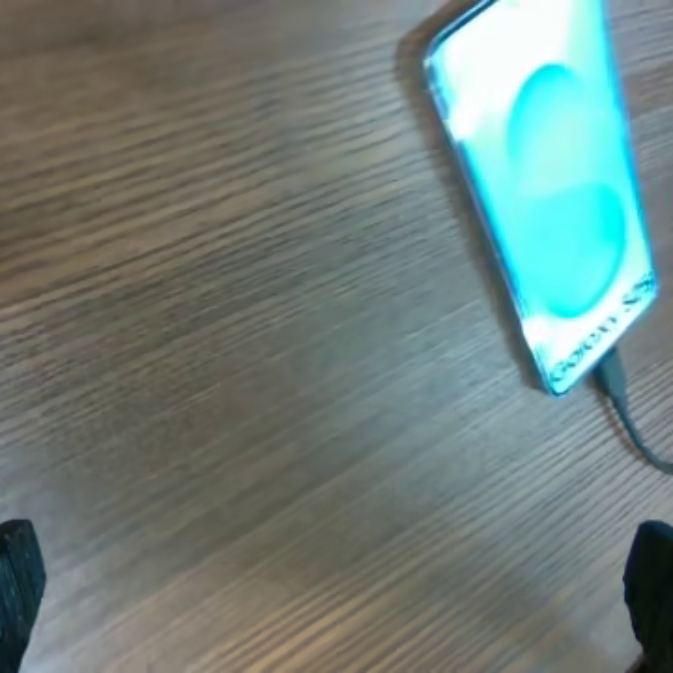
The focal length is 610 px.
How far off are the gripper fingertips from the phone? Use m. Round it. Tell me briefly.

0.15 meters away.

